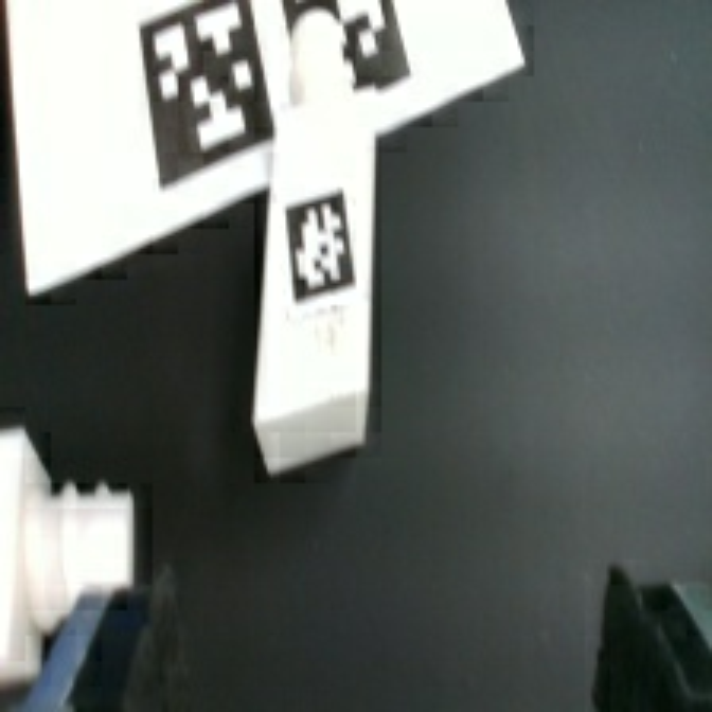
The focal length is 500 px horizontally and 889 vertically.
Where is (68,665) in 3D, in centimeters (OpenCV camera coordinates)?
(-4.0, 2.5, 7.0)

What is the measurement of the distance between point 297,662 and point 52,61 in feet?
0.562

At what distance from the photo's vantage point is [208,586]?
17.0 centimetres

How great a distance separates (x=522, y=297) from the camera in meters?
0.198

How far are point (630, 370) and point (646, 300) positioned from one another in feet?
0.064

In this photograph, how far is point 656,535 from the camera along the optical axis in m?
0.181

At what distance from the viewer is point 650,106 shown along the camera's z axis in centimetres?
22.1

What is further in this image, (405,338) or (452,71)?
(452,71)

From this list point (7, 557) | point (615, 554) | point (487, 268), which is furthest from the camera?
point (487, 268)

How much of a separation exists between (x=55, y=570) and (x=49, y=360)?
0.055 m

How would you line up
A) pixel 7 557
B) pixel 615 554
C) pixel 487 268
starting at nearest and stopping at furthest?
pixel 7 557 < pixel 615 554 < pixel 487 268

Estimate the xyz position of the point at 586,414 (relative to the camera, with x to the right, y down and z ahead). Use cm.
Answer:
(8.5, 1.4, 18.9)

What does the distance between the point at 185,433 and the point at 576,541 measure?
141 millimetres

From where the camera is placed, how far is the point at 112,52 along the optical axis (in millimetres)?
212

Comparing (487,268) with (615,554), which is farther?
(487,268)

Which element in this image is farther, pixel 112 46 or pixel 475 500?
pixel 112 46

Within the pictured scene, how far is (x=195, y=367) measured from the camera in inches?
7.31

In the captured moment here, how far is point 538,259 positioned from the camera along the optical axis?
20.2 centimetres

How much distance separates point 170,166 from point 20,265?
0.058 m

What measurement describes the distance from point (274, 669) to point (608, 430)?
130 millimetres

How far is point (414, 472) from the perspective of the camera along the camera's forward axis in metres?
0.181

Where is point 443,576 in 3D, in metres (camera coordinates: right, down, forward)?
(0.029, 0.044, 0.174)

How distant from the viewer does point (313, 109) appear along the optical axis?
6.71 inches
